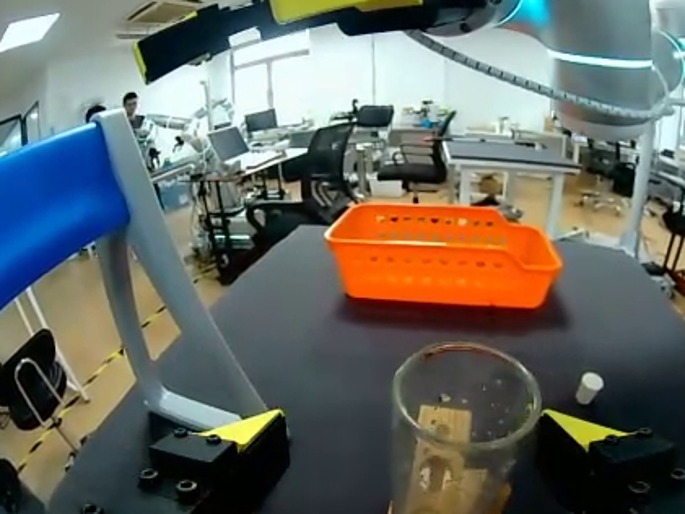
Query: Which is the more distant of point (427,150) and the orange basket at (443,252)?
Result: point (427,150)
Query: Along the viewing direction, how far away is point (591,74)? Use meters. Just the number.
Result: 0.200
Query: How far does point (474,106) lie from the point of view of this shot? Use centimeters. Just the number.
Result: 445.4
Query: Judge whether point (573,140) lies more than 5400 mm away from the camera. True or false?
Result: false
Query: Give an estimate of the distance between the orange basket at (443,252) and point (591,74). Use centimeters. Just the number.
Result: 24.9
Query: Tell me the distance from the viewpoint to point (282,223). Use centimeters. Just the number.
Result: 159.9
